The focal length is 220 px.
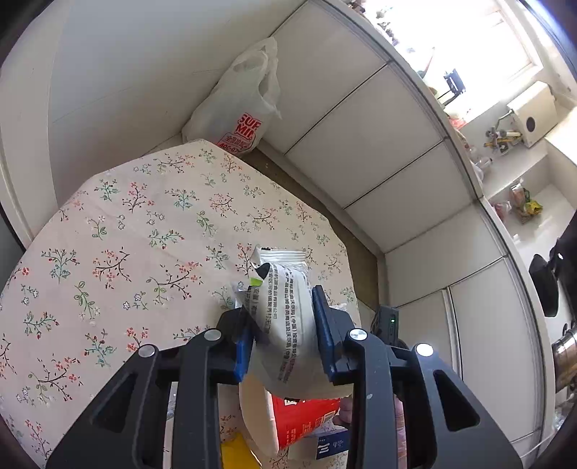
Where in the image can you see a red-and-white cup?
[303,419]

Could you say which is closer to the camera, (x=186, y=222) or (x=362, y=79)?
(x=186, y=222)

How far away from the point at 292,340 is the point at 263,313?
18 mm

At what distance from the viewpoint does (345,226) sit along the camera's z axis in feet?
3.870

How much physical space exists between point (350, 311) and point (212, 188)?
38.7cm

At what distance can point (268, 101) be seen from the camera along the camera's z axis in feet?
2.198

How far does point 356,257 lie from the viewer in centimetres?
113.2

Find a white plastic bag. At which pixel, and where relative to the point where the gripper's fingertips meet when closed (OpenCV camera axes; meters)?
[238, 108], offset (-0.154, -0.472, 0.512)

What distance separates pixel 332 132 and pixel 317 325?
2.966ft

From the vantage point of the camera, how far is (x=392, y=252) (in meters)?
1.186

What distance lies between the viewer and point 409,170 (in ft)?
2.791

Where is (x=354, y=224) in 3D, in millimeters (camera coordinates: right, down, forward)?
(373, -79, 1145)

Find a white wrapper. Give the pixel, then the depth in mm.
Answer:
[285, 307], 95 mm

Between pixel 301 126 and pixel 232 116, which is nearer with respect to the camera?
pixel 232 116

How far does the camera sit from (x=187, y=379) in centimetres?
5.3

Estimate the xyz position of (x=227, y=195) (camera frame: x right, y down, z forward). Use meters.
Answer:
(-0.105, -0.079, 0.390)

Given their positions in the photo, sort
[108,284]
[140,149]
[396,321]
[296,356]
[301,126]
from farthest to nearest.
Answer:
[301,126] → [140,149] → [396,321] → [108,284] → [296,356]

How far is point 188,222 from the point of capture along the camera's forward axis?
0.313 metres

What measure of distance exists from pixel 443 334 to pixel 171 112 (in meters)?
1.238

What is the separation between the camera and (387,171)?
88.9 cm
